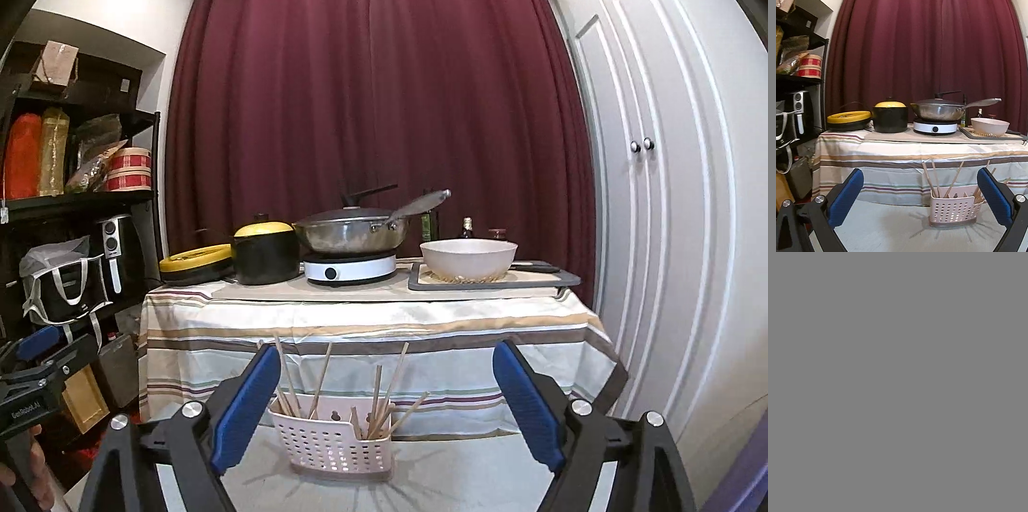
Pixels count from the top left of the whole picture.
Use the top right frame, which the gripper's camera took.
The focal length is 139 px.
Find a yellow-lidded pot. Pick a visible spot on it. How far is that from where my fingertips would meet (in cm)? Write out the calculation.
Where the fingertips would meet: at (920, 167), depth ≈ 13.1 cm
Yellow-lidded pot: at (890, 117), depth ≈ 73.0 cm
Forward = object depth - fingertip depth = 73.0 - 13.1 = 59.9 cm
Right of the fingertips ≈ -16.2 cm
Down from the fingertips ≈ -10.8 cm
Distance = √(forward² + right² + down²) = √(59.9² + (-16.2)² + (-10.8)²) = 63.0 cm
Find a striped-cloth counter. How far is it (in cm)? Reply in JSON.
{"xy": [920, 152], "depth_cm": 60.0}
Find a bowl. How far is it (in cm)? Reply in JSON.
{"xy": [990, 126], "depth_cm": 63.0}
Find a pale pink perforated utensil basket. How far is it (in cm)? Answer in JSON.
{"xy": [954, 208], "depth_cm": 38.5}
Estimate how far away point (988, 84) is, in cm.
100.1
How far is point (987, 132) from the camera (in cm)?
65.2
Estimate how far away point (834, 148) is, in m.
0.638
